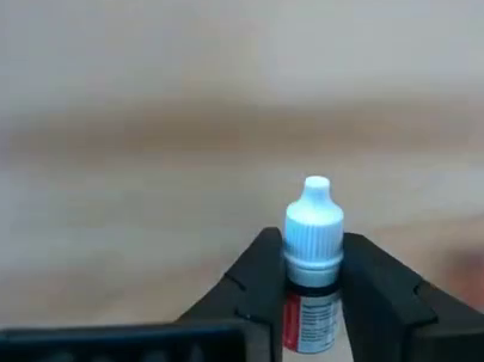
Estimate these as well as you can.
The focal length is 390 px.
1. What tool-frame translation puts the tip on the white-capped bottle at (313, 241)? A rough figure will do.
3mm left; 14mm up; 22mm back
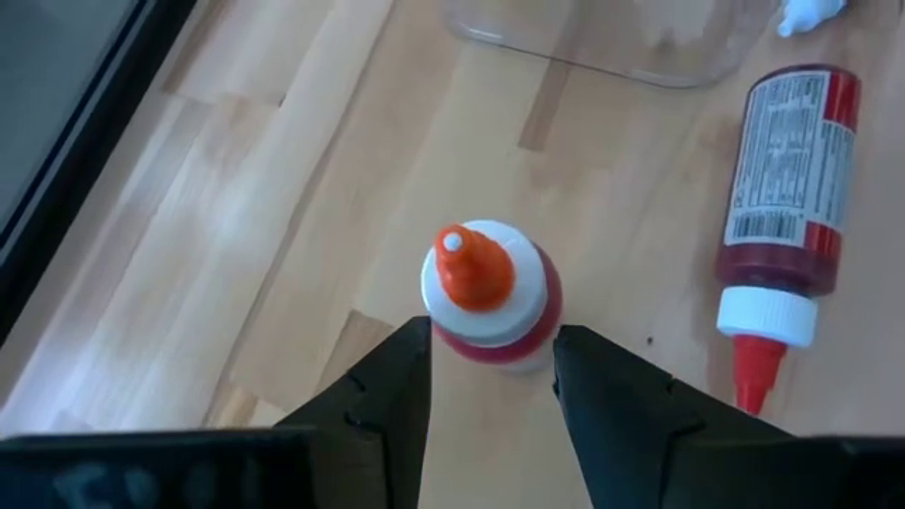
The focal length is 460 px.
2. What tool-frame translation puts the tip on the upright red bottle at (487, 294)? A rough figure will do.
4mm left; 17mm up; 12mm back
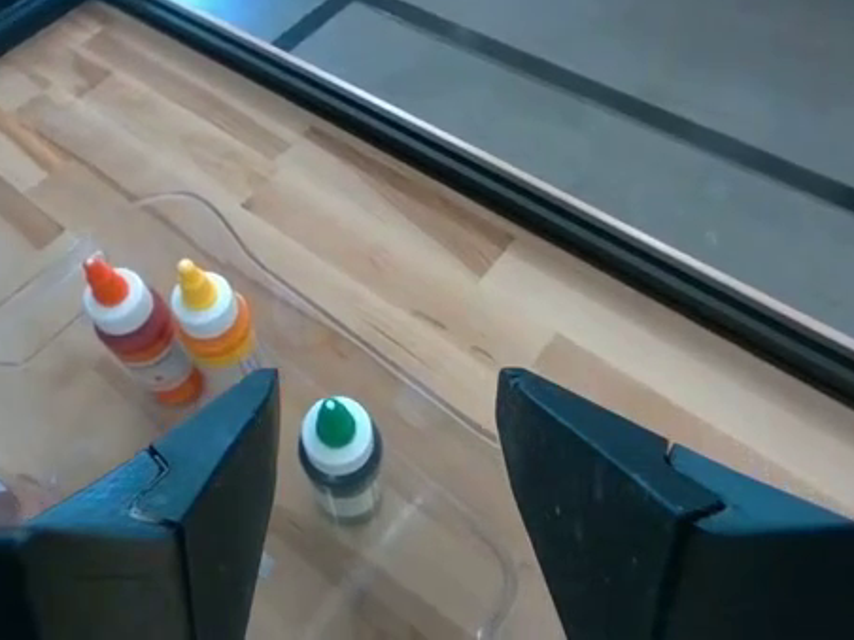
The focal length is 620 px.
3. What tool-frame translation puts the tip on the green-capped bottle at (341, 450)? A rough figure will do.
12mm left; 77mm down; 99mm forward
